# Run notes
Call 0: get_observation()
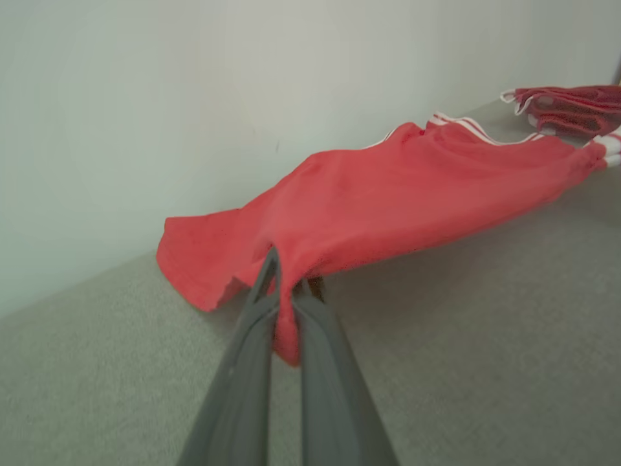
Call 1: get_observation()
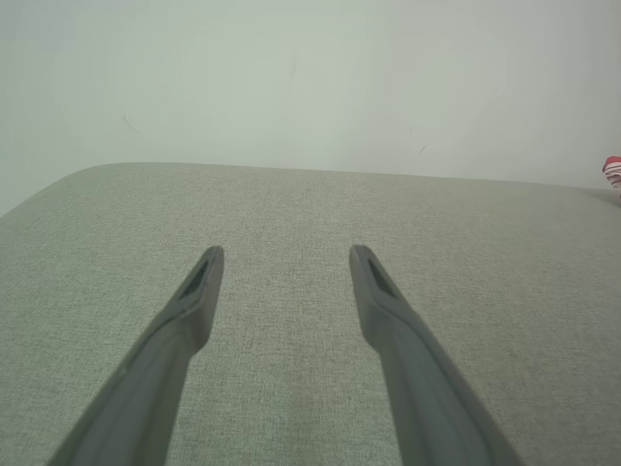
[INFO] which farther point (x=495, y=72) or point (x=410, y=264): point (x=495, y=72)
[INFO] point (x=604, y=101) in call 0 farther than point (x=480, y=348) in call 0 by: 0.171 m
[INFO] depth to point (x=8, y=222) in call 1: 0.311 m
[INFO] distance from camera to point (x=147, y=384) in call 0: 0.195 m
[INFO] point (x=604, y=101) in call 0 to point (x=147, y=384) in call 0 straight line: 0.538 m
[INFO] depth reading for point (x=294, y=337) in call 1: 0.212 m
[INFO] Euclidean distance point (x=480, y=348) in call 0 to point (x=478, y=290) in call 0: 0.048 m
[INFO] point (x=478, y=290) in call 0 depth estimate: 0.234 m
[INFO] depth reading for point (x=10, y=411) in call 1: 0.154 m
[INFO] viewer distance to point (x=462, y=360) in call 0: 0.194 m
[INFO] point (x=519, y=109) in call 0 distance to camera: 0.422 m
